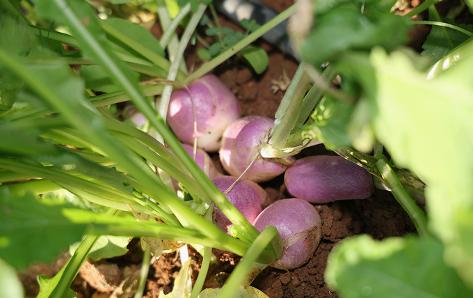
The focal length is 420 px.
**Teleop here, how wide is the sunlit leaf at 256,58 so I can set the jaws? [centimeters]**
A grasp on the sunlit leaf at 256,58 requires a jaw opening of about 2.1 centimetres.

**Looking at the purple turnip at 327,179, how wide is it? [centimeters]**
A grasp on the purple turnip at 327,179 requires a jaw opening of about 4.1 centimetres.

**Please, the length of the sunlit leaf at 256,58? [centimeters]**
The real-world length of the sunlit leaf at 256,58 comes to approximately 3.1 centimetres.

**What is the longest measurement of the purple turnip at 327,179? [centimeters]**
The physical length of the purple turnip at 327,179 comes to roughly 7.7 centimetres.

